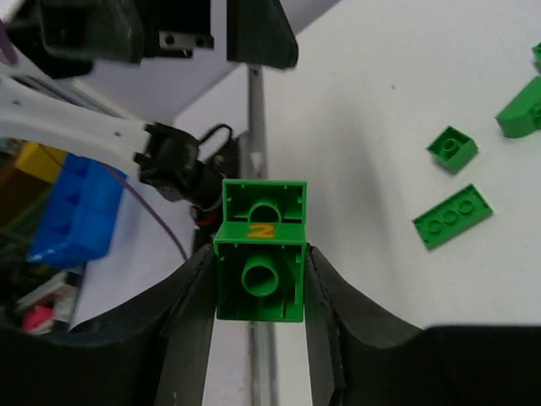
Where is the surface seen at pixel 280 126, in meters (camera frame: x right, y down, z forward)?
(0.016, -0.118, 0.613)

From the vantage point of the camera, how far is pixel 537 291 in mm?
291

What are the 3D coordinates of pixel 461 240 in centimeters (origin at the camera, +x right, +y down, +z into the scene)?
(17.1, 3.3, 34.7)

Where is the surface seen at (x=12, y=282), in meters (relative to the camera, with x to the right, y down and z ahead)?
(-1.529, 0.472, 2.343)

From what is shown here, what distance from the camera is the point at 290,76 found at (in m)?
0.654

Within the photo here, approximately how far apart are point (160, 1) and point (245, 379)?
0.382 m

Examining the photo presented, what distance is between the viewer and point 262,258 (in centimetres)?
13.4

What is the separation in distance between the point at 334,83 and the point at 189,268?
503mm

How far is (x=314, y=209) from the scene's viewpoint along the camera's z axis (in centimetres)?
48.7

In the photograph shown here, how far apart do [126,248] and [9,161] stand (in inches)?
156.49

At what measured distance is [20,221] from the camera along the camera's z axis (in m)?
4.143

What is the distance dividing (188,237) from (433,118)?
0.410 metres

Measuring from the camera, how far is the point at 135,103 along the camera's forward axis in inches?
33.80

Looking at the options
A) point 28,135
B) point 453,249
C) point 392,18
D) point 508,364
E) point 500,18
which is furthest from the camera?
point 392,18

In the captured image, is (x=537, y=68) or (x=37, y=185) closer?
(x=537, y=68)

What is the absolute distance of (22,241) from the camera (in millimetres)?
2801

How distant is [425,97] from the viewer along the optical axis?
44.3 centimetres

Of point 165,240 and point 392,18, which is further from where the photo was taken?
point 165,240

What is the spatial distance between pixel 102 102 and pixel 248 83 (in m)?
0.331

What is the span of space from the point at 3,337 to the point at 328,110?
0.542m

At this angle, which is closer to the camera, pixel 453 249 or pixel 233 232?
pixel 233 232

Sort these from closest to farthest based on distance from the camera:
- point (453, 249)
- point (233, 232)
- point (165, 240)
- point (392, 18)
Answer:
point (233, 232), point (453, 249), point (392, 18), point (165, 240)

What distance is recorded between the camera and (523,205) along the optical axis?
32.4 centimetres
